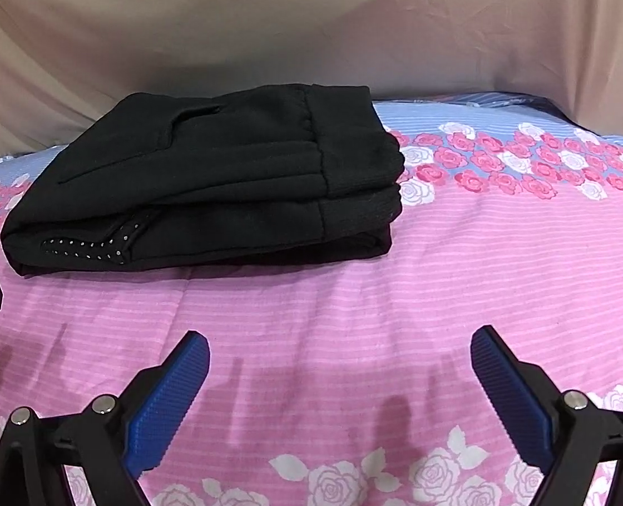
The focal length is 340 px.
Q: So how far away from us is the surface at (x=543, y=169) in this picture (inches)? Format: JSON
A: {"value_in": 10.5}
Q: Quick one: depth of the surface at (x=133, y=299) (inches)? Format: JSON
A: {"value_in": 7.0}
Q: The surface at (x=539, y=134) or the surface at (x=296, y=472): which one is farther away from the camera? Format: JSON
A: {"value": "surface at (x=539, y=134)"}
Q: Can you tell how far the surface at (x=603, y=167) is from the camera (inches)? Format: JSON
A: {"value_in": 10.4}
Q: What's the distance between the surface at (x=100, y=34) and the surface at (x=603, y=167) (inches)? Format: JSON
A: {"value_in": 22.8}
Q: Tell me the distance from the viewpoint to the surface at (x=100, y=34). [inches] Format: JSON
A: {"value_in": 10.4}
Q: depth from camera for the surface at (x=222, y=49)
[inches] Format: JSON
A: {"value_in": 11.6}
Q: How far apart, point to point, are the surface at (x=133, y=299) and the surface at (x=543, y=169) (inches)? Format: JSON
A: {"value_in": 14.1}
